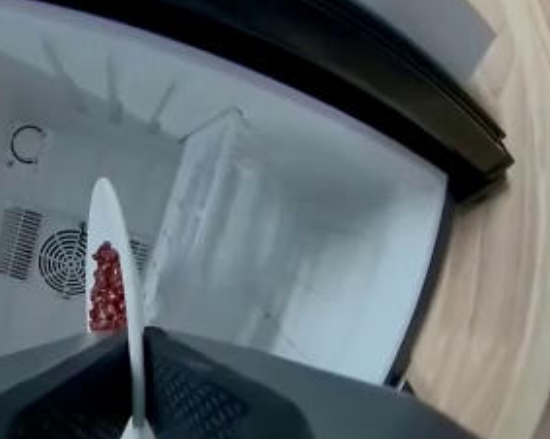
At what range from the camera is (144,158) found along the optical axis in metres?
0.31

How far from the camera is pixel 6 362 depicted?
2.16 inches

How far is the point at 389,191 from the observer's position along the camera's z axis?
0.873 feet

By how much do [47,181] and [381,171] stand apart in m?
0.33

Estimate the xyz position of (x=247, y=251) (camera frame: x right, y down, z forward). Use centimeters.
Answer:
(-3.4, 4.2, 39.2)

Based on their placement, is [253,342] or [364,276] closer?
[364,276]

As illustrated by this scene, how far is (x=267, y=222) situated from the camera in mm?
398

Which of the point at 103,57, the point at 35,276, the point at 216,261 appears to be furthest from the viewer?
the point at 216,261

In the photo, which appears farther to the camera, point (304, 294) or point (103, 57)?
point (304, 294)

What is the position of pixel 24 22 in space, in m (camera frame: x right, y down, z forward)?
(-0.116, -0.102, 0.089)

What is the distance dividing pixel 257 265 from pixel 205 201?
0.22 metres

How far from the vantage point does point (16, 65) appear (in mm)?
132

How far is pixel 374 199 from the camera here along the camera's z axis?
0.29 metres

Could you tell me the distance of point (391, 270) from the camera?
266 millimetres

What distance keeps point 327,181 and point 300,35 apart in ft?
0.60

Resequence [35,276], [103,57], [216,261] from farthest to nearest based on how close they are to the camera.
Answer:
[216,261] → [35,276] → [103,57]

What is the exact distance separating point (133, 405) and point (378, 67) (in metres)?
0.20

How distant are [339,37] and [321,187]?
8.08 inches

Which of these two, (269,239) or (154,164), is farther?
(269,239)

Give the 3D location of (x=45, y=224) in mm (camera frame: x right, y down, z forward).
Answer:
(-252, 12, 261)

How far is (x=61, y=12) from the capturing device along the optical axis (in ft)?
0.31

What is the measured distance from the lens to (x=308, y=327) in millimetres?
324

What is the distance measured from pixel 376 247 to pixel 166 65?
234mm
